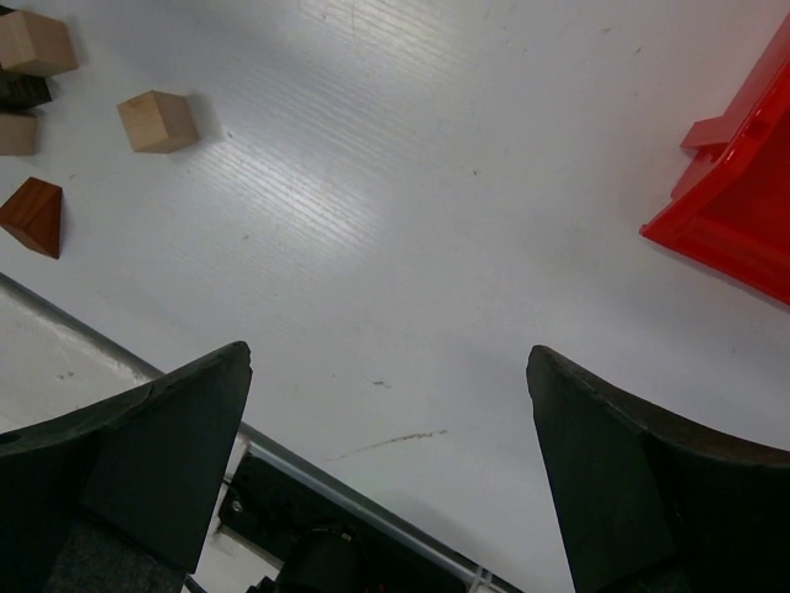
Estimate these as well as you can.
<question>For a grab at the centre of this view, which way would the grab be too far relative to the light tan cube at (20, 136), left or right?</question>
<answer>Right.</answer>
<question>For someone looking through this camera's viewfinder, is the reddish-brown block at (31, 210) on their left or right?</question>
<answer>Left.</answer>
